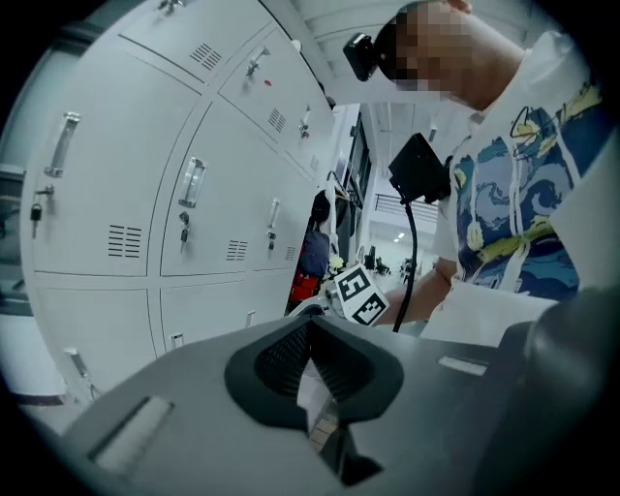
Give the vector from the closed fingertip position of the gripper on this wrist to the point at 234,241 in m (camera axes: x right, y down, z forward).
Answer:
(-0.221, -0.069, 0.281)

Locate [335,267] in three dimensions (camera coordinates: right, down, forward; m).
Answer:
(0.208, 0.165, 1.147)

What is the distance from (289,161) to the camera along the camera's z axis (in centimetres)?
48.7

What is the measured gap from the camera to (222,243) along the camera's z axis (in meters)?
0.356

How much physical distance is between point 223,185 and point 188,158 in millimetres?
104

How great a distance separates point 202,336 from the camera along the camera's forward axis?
0.346 meters

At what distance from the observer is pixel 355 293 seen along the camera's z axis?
0.231 meters

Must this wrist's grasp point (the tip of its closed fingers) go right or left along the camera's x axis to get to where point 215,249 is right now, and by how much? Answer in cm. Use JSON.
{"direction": "left", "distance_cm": 25.3}

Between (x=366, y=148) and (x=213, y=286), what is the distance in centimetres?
477.1

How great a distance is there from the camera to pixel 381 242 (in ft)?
15.770

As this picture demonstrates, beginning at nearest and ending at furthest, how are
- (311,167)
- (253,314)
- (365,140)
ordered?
(253,314), (311,167), (365,140)

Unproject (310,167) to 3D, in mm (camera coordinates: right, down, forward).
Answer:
(4, -359, 606)

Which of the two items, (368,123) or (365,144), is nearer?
(368,123)

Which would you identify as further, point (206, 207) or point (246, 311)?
point (246, 311)

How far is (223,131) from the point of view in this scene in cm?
26.3

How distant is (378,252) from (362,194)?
211.4 centimetres

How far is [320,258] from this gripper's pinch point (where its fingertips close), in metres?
0.931

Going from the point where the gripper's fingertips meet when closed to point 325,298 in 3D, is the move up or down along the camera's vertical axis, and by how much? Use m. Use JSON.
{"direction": "down", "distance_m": 0.048}

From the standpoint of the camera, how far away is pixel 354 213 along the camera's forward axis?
4.791 ft

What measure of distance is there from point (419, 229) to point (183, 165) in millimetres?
5229

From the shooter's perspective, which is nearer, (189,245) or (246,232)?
(189,245)

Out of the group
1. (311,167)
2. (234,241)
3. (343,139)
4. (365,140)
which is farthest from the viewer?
(365,140)

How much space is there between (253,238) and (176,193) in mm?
252

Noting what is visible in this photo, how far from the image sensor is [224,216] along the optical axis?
0.342m

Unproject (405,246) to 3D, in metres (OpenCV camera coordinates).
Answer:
(3.193, -0.024, 4.370)

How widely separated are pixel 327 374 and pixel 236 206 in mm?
405

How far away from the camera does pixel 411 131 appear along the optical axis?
9.263 ft
